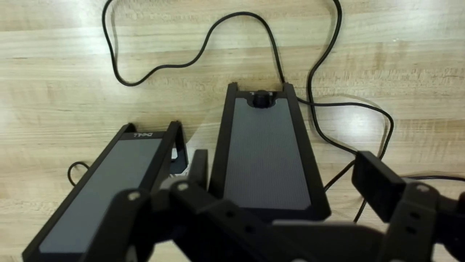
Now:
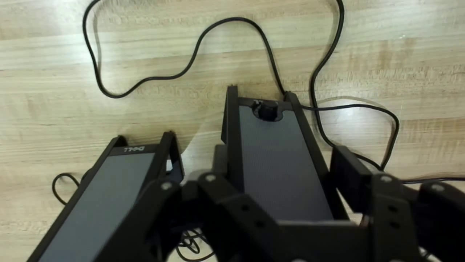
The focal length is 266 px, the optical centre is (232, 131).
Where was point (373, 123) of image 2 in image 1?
[368, 121]
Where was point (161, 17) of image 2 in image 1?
[173, 14]
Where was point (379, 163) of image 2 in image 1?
hidden
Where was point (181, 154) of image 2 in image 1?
[185, 143]
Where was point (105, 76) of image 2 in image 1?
[119, 67]
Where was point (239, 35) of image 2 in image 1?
[244, 33]
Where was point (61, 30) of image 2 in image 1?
[82, 23]
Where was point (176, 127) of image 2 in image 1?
[182, 117]
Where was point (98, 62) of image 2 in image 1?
[115, 53]
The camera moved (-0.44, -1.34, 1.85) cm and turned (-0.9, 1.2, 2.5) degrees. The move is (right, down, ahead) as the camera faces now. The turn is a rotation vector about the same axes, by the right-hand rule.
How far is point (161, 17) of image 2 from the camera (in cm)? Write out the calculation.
In image 1: (173, 14)
Lens distortion: small
Without the rotation = (173, 14) rotated by (0.9, -1.2, -2.5) degrees = (161, 11)
Parallax in y = 11 - 17 = -6 px, too small to triangulate
Depth: about 23.8 cm
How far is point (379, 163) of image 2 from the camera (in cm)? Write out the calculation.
In image 1: hidden, so can't triangulate
Depth: about 29.1 cm
